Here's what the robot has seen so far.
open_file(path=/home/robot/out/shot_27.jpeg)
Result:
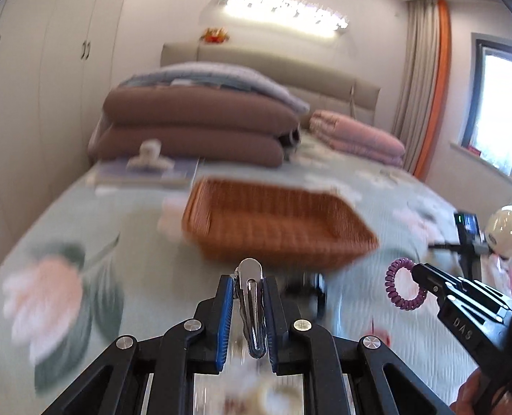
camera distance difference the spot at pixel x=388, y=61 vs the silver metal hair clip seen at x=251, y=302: 60.5in
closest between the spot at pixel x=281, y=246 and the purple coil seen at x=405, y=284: the spot at pixel x=281, y=246
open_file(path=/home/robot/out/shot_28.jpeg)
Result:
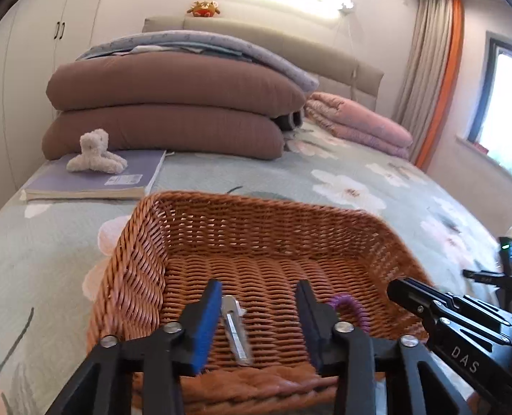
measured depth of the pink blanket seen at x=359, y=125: 42.3in
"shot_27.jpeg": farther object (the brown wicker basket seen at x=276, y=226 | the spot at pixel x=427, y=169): the spot at pixel x=427, y=169
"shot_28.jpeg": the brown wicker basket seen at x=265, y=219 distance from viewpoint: 9.2in
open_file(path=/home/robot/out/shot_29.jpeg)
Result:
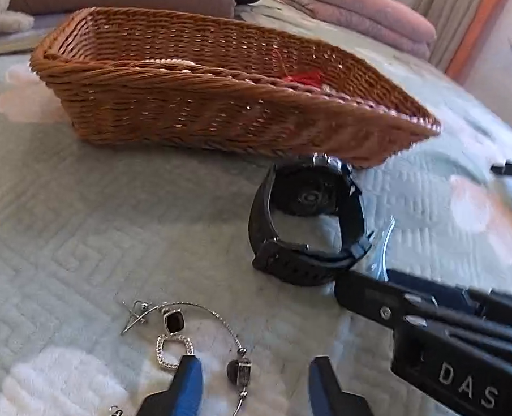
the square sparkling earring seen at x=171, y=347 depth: 4.9in
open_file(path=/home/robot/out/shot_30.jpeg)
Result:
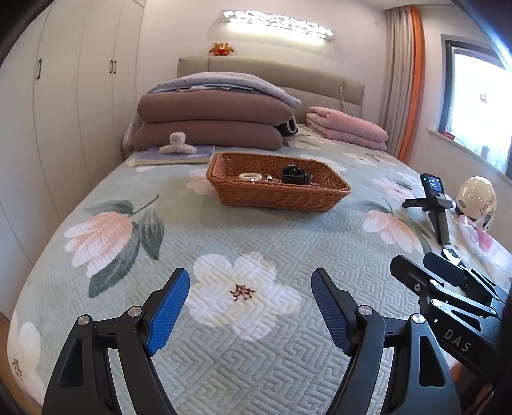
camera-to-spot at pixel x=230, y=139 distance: 28.6in
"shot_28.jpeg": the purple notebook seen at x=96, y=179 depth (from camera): 11.9in
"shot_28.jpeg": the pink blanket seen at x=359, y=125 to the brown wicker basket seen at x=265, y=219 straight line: 43.8in
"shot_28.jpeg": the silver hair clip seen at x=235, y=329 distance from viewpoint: 5.8in
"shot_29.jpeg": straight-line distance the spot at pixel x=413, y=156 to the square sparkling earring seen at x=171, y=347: 12.6in
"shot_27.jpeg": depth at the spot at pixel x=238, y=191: 16.5in
